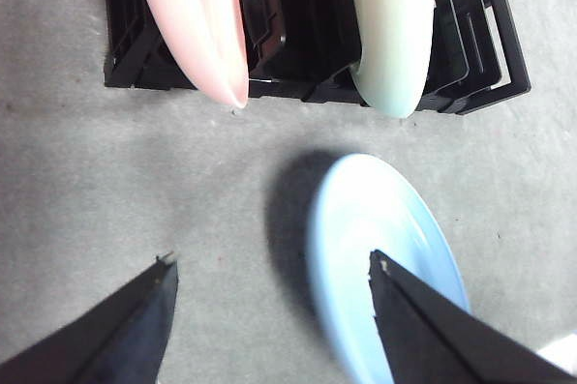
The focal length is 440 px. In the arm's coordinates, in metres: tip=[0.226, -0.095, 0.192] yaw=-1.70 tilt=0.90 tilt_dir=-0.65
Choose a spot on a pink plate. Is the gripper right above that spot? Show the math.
Pink plate: pixel (195, 6)
Spot straight below the gripper: (121, 307)
Error right in the picture ~ -0.019 m (as if seen from straight overhead; perspective puts the point's pixel right of the landing spot)
Error up in the picture ~ 0.105 m
Picture right, in the arm's axes = (cos(yaw), sin(yaw)) = (cos(-1.70), sin(-1.70)) = (-0.129, -0.992)
Picture up, in the arm's axes = (-sin(yaw), cos(yaw)) = (0.992, -0.129)
Move = error right * picture right + error up * picture up = -0.019 * (-0.129, -0.992) + 0.105 * (0.992, -0.129) = (0.107, 0.005) m
Goal = tip + move = (0.226, -0.095) + (0.107, 0.005) = (0.333, -0.090) m
Distance to move = sqrt(0.107**2 + 0.005**2) = 0.107 m
Lined up (within 0.02 m)? 0.107 >= 0.02, so no
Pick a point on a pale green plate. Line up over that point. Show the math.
Pale green plate: pixel (388, 14)
Spot straight below the gripper: (121, 307)
Error right in the picture ~ 0.094 m
Error up in the picture ~ 0.151 m
Picture right, in the arm's axes = (cos(yaw), sin(yaw)) = (cos(-1.70), sin(-1.70)) = (-0.129, -0.992)
Picture up, in the arm's axes = (-sin(yaw), cos(yaw)) = (0.992, -0.129)
Move = error right * picture right + error up * picture up = 0.094 * (-0.129, -0.992) + 0.151 * (0.992, -0.129) = (0.138, -0.113) m
Goal = tip + move = (0.226, -0.095) + (0.138, -0.113) = (0.364, -0.208) m
Distance to move = sqrt(0.138**2 + (-0.113)**2) = 0.178 m
Lined up before the move (within 0.02 m)? 0.178 >= 0.02, so no
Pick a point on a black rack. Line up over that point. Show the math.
Black rack: pixel (296, 44)
Spot straight below the gripper: (121, 307)
Error right in the picture ~ 0.107 m
Error up in the picture ~ 0.207 m
Picture right, in the arm's axes = (cos(yaw), sin(yaw)) = (cos(-1.70), sin(-1.70)) = (-0.129, -0.992)
Picture up, in the arm's axes = (-sin(yaw), cos(yaw)) = (0.992, -0.129)
Move = error right * picture right + error up * picture up = 0.107 * (-0.129, -0.992) + 0.207 * (0.992, -0.129) = (0.192, -0.133) m
Goal = tip + move = (0.226, -0.095) + (0.192, -0.133) = (0.418, -0.228) m
Distance to move = sqrt(0.192**2 + (-0.133)**2) = 0.234 m
Lined up before the move (within 0.02 m)? 0.234 >= 0.02, so no
